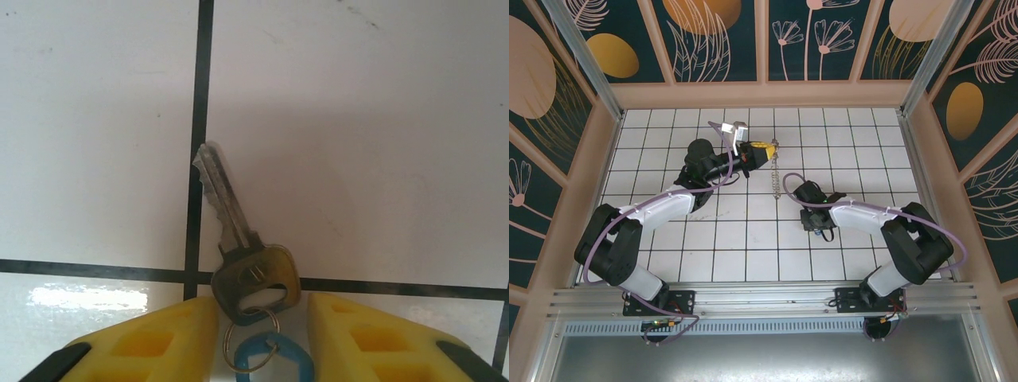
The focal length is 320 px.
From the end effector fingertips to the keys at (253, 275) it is 0.011 metres.
